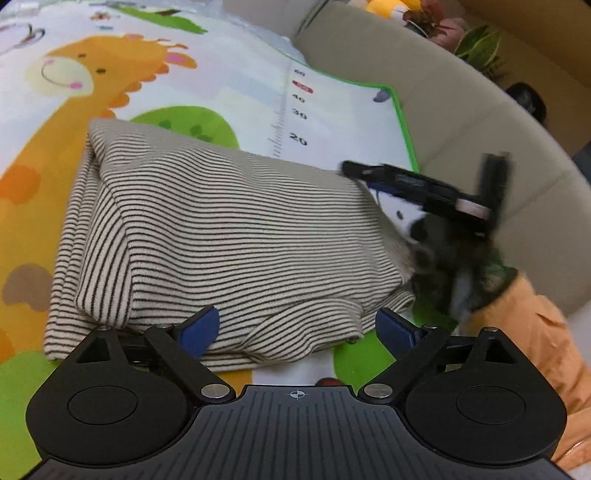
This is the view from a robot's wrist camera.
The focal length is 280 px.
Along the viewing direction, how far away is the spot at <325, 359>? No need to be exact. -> Around 21 cm.
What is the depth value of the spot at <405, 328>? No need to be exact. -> The depth is 11 cm.
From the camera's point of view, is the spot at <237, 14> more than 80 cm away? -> yes
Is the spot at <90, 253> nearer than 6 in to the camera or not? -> yes
